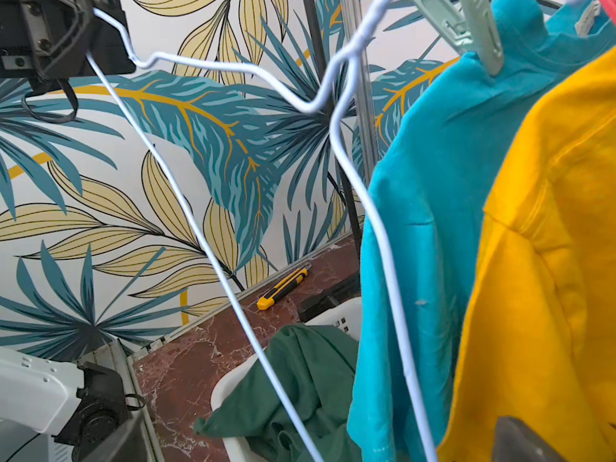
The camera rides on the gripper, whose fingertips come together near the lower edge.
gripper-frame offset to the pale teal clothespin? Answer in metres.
The fingertips need to go 0.074 m right, 0.086 m up and 0.150 m forward.
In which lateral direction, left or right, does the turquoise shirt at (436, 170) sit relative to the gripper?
From what I can see, right.
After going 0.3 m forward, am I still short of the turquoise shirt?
no
